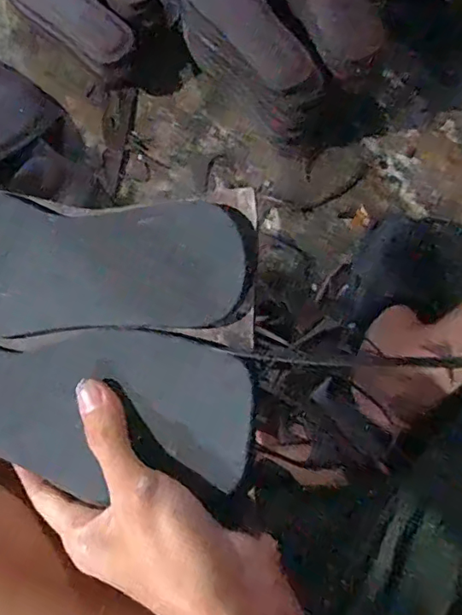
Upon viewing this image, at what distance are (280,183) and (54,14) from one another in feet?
1.254

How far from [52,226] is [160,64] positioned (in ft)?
1.529

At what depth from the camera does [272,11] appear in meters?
0.636

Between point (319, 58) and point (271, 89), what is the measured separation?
0.243 ft

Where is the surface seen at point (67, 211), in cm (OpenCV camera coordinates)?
(-9.4, -5.5, 27.8)

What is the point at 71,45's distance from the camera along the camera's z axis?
63.0cm

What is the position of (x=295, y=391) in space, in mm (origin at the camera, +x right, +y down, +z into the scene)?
(60, 80, 539)

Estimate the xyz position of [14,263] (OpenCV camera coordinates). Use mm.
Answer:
(-127, -26, 283)

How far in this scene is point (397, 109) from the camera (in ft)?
2.235

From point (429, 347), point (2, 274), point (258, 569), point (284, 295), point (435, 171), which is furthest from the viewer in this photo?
point (435, 171)

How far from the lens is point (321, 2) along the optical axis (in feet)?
2.075

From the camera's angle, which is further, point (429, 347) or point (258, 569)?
point (429, 347)

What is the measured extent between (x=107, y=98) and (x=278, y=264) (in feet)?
1.036

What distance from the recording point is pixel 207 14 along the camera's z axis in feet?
2.075

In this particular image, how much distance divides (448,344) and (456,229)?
0.220 m

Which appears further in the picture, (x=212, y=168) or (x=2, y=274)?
(x=212, y=168)

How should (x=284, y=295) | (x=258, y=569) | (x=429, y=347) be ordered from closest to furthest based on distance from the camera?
(x=258, y=569) < (x=429, y=347) < (x=284, y=295)

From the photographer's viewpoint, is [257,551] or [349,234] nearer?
[257,551]

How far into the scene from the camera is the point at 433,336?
1.770 feet

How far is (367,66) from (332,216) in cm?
20.8

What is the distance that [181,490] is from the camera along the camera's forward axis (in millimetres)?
247

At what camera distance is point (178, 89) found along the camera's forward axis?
26.06 inches

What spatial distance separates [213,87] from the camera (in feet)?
2.184
